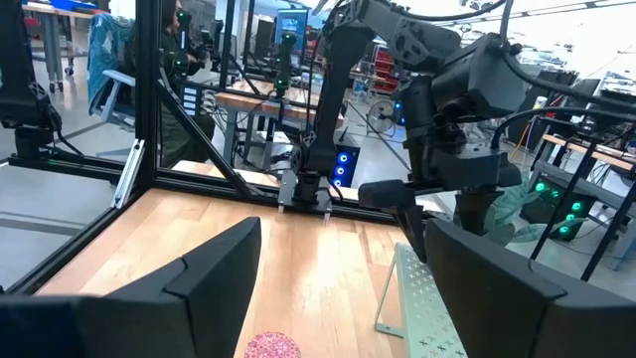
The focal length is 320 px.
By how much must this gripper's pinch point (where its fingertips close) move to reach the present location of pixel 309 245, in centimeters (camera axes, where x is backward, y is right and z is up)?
(-52.1, -2.4, -11.4)

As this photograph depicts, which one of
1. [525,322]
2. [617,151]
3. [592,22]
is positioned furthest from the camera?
[592,22]

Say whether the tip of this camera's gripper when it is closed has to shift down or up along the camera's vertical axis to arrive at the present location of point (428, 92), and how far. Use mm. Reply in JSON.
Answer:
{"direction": "up", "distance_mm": 114}

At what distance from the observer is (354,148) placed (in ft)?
9.24

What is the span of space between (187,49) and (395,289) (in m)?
1.95

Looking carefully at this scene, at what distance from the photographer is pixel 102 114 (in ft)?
7.60

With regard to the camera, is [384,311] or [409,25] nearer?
[409,25]

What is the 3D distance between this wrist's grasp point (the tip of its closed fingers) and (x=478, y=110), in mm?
270

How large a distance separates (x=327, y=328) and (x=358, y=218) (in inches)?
13.75

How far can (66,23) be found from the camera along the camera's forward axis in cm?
380.1

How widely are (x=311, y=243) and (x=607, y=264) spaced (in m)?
3.29

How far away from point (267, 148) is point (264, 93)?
1.17 metres

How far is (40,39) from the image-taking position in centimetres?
347.6

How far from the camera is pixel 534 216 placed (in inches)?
125.87

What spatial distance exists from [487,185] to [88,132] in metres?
3.40

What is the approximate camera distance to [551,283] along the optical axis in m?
0.06

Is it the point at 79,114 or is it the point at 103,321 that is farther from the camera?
the point at 79,114

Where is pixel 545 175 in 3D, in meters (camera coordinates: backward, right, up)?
(-3.319, 2.369, 0.014)

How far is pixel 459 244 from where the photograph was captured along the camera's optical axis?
0.277ft

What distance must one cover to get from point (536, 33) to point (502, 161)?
18.195ft

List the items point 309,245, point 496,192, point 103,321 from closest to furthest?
point 103,321 → point 496,192 → point 309,245

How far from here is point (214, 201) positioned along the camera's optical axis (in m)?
0.71

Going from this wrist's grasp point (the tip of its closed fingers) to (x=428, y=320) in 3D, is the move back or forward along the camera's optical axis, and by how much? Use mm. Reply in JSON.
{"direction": "forward", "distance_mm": 195}

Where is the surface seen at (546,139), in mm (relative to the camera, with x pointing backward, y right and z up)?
(-3415, 2449, 396)

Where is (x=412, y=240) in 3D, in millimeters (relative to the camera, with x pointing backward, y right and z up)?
(-379, 113, -74)

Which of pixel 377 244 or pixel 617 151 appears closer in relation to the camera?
pixel 377 244

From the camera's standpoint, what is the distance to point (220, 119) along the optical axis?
2234 millimetres
